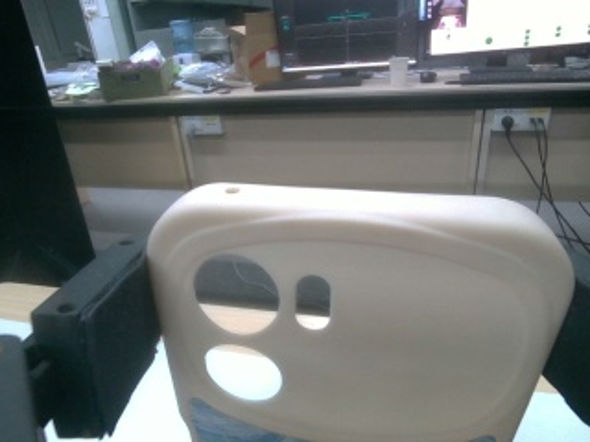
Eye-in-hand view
range to the cream phone case at (358, 314):
7.8 centimeters
depth to the point at (244, 161):
173.5 centimeters
the point at (358, 129) distance from viewpoint:
156.1 centimeters
the point at (566, 104) compared to the point at (369, 395), nearer:
the point at (369, 395)
further back: the point at (450, 52) or the point at (587, 376):
the point at (450, 52)
line length the point at (450, 52) to the cream phone case at (358, 314):
192.2 centimeters
